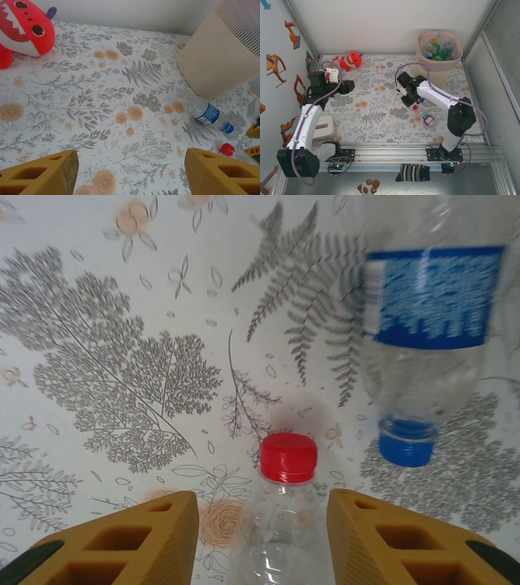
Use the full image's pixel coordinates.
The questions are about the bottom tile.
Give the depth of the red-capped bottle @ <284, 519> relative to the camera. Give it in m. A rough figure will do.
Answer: Somewhere near 0.22 m.
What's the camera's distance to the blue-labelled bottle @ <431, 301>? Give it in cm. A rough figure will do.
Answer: The depth is 13 cm.
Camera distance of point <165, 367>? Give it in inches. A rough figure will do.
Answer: That's 7 in.
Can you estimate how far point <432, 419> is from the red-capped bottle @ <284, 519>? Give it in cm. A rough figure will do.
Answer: approx 12 cm
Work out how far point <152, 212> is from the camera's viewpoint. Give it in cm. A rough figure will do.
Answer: It's 15 cm away.
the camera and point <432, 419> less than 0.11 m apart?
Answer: no
